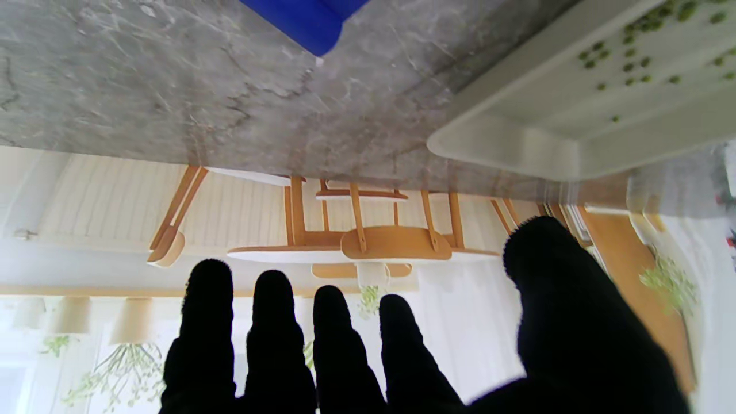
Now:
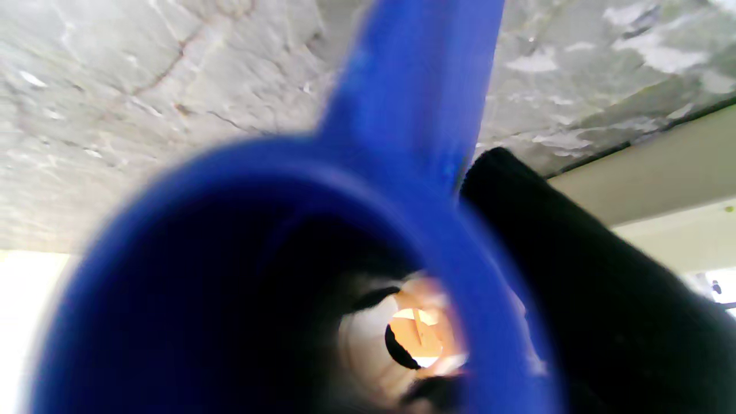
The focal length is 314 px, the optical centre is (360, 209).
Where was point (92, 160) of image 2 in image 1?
[146, 19]
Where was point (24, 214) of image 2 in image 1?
[88, 100]
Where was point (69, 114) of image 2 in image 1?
out of view
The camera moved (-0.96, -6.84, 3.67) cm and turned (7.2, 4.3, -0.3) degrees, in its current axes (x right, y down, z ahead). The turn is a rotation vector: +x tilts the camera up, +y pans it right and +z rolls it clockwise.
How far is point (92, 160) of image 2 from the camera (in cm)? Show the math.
Match in image 1: (146, 19)
Lens distortion: small
Without the rotation = (146, 19) rotated by (-7.2, -4.3, 0.3) degrees = (126, 60)
Parallax in y = 60 - 160 = -100 px
Pixels from centre = 60 - 209 = -149 px
Depth = (focal length * move down - pixels from centre * move ahead) / parallax = (314 * (-6.84) - (-149) * 3.67) / (-100) = (-2147.76 - (-546.83)) / (-100) = -1600.93 / (-100) = 16.0 cm
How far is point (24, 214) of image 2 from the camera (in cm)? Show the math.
Match in image 1: (88, 100)
Lens distortion: too large to triangulate
Estimated depth ~ 23.1 cm
